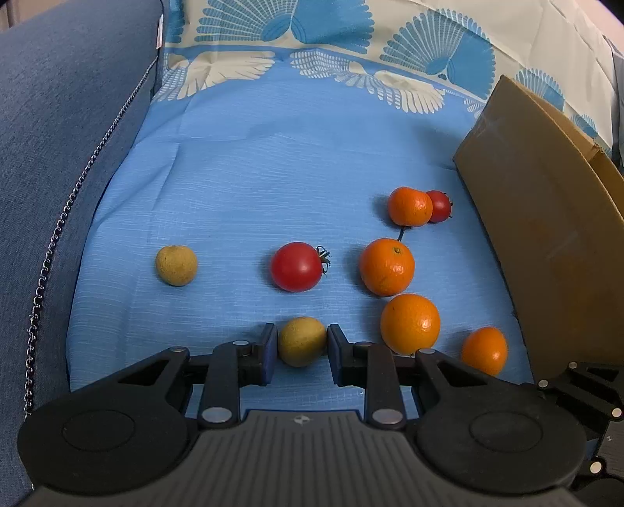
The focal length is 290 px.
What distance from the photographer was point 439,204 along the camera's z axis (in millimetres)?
238

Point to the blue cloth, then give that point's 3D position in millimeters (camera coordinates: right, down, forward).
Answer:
(254,176), at (-42, -70, 232)

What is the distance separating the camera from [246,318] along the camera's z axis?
171 mm

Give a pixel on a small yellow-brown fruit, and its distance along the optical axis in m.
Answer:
(302, 341), 0.138 m

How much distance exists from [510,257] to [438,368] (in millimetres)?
212

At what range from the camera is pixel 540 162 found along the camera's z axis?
18.1cm

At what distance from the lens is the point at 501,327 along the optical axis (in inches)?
7.98

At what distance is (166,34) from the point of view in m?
0.290

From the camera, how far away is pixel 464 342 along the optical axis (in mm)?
173

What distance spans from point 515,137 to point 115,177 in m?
0.379

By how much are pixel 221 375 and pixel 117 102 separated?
268 mm

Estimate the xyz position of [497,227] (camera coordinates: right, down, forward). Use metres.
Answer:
(0.191, -0.033, 0.241)

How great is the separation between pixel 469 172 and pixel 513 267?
12.4cm

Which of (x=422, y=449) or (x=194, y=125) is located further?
(x=194, y=125)

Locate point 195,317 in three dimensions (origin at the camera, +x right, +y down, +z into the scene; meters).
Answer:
(-0.065, 0.034, 0.164)

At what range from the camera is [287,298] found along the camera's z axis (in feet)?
0.602

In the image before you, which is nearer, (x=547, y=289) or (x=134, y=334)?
(x=134, y=334)

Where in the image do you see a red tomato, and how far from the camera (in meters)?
[296, 267], 0.172 meters

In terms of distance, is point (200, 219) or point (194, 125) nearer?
point (200, 219)

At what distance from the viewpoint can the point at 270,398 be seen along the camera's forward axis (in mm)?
148
